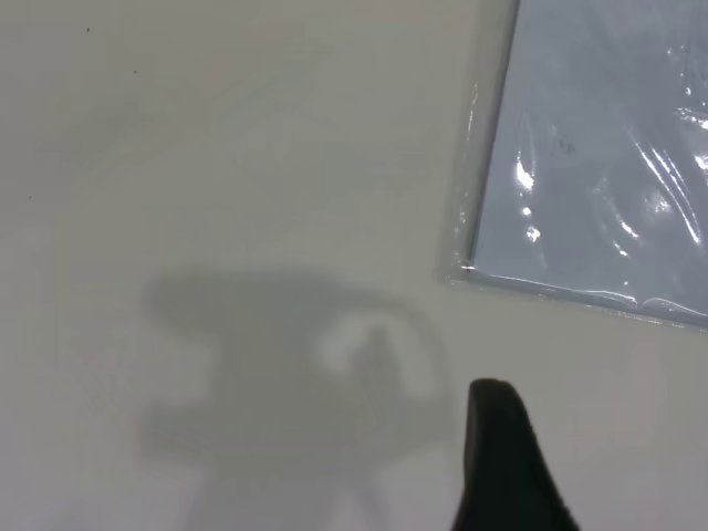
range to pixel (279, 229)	34.5 cm
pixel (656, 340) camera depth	36.7 cm
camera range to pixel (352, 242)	35.0 cm
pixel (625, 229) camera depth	36.9 cm
